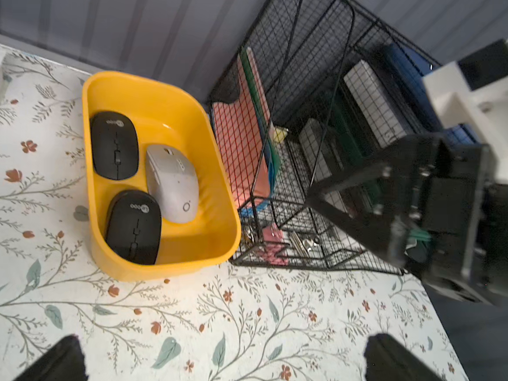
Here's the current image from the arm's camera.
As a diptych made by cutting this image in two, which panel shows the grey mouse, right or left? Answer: Left.
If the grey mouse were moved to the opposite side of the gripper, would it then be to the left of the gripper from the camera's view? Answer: No.
